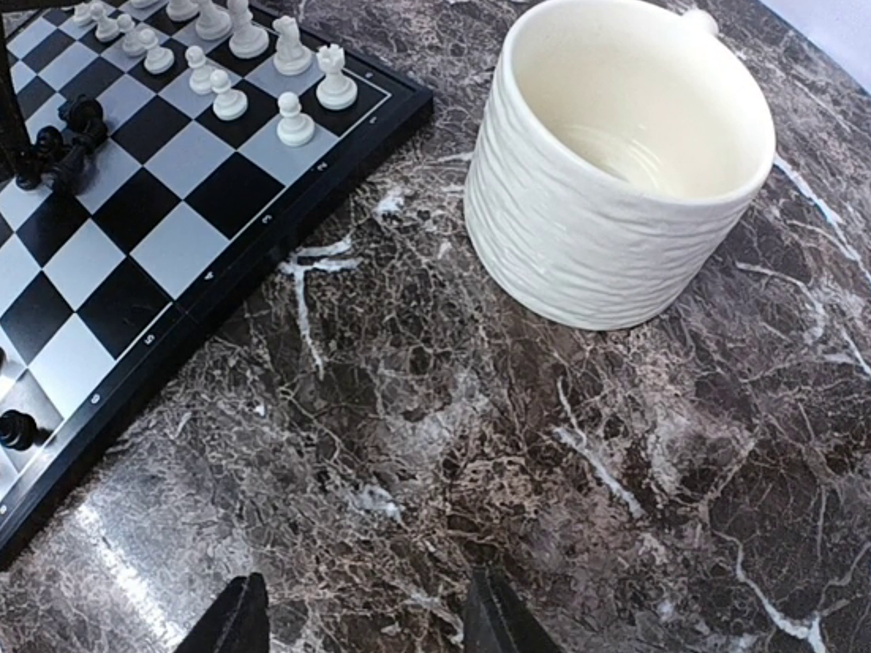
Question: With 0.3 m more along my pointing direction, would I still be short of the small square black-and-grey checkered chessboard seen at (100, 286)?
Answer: no

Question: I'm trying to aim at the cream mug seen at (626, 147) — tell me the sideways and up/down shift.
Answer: right by 0.102 m, then up by 0.069 m

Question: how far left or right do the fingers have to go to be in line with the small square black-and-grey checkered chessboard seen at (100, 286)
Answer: left by 0.109 m

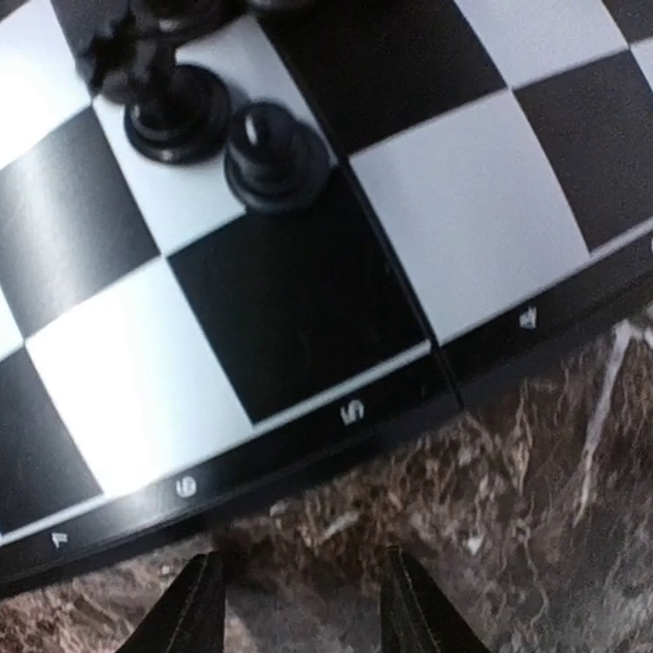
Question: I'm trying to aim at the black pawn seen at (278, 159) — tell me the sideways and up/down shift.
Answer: left by 0.003 m, then up by 0.082 m

